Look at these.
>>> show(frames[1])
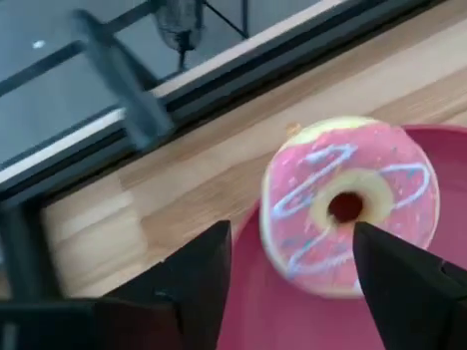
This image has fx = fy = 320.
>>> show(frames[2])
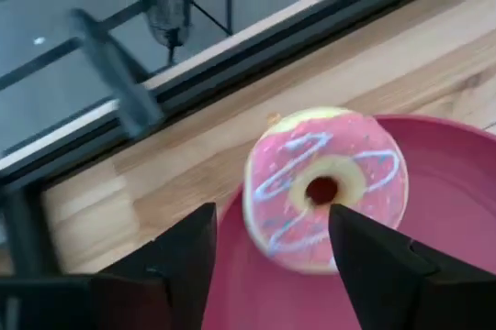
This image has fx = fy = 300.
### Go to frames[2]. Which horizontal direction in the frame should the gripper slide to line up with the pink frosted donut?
right

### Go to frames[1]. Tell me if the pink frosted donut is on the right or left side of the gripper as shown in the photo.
right

